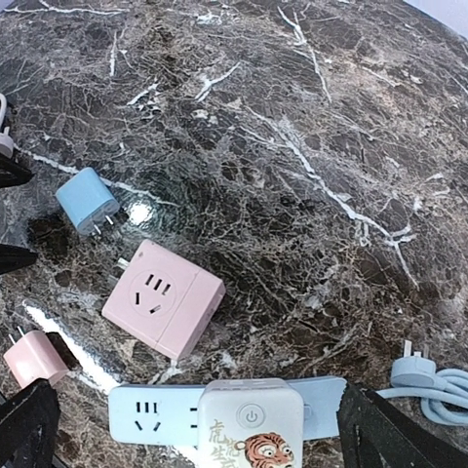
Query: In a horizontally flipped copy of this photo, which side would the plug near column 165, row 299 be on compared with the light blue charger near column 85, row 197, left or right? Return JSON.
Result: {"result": "left"}
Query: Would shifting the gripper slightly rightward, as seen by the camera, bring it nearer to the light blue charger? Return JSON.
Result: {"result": "no"}
